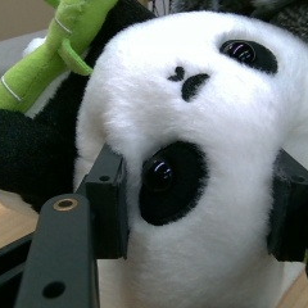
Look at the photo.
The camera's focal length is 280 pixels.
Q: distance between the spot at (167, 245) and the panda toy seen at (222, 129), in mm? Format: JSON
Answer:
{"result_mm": 39}
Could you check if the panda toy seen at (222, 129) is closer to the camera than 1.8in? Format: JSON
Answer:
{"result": false}
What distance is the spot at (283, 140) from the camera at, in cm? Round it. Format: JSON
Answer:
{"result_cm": 9}
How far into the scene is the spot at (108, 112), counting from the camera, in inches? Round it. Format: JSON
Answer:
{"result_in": 4}
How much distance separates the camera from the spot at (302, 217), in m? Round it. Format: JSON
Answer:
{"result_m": 0.08}
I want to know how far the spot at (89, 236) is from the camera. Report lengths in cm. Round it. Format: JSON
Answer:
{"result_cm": 6}
